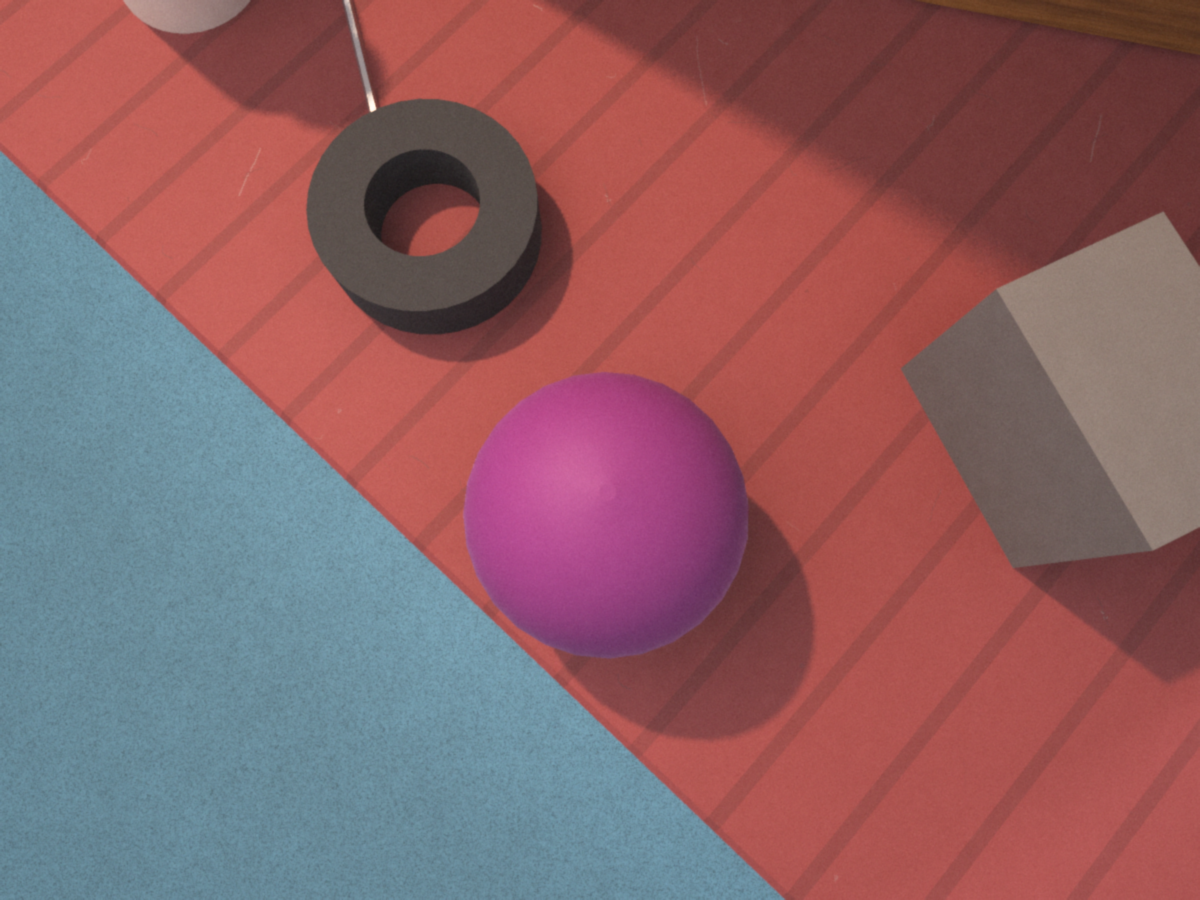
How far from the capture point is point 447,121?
235 millimetres

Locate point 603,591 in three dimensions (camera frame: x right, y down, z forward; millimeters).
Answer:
(1, 28, 168)

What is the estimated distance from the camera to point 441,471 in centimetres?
23.4

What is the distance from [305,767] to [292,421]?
94.4cm

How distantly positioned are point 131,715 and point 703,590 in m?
1.11

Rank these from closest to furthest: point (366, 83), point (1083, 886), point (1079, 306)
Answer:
point (1079, 306)
point (1083, 886)
point (366, 83)

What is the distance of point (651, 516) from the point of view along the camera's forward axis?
0.545 feet

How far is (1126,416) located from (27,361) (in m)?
1.33

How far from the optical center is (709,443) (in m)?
0.18

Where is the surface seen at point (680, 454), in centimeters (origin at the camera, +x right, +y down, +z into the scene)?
(1.7, 0.1, 17.2)

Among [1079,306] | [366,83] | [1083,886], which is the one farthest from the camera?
[366,83]

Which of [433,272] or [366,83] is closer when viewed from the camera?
[433,272]

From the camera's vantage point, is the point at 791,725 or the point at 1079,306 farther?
the point at 791,725

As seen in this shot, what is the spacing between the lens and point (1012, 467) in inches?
8.17

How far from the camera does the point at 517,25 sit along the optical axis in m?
0.26

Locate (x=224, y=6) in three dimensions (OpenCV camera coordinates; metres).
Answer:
(-0.116, -0.137, 0.258)

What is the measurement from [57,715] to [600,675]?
1112mm

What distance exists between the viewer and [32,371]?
1.15 metres

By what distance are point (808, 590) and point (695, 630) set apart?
0.03m

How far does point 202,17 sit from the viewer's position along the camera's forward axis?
0.26 meters

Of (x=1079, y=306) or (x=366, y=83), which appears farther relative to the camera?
(x=366, y=83)

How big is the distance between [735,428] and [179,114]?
0.19 m

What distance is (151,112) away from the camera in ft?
0.84
